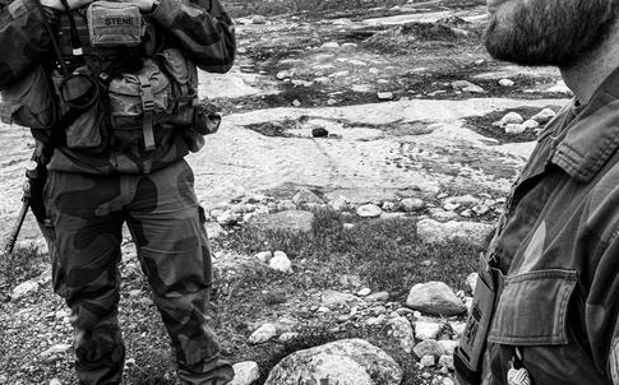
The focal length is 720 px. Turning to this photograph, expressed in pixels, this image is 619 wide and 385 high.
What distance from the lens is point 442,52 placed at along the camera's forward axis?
1359cm

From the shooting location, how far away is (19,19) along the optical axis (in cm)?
335

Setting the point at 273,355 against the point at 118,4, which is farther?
the point at 273,355

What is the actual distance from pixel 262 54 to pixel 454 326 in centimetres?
1072

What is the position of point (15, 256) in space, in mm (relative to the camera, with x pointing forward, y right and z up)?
(5763, -2213, -478)

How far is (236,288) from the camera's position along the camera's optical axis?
5114mm

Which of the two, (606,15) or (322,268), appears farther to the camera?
(322,268)

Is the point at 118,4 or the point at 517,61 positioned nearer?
the point at 517,61

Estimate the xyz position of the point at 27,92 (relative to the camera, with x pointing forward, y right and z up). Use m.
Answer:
(3.46, -1.30, 0.47)

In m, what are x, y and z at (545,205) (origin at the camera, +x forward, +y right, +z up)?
(1.40, 0.47, -0.03)

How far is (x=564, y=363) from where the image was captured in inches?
48.9

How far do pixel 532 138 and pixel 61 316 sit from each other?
5.12m

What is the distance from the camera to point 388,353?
428 cm

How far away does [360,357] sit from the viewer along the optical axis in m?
4.07

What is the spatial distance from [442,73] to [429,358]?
8249 millimetres

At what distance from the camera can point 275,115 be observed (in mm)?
9438

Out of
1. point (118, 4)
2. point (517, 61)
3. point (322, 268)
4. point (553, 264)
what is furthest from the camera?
point (322, 268)

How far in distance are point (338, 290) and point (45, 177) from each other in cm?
214

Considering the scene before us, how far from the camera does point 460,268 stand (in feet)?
16.7

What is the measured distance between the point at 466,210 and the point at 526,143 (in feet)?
6.37

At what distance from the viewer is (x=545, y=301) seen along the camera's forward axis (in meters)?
1.25

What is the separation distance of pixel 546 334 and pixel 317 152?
666 cm

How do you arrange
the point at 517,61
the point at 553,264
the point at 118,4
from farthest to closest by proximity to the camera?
the point at 118,4 → the point at 517,61 → the point at 553,264
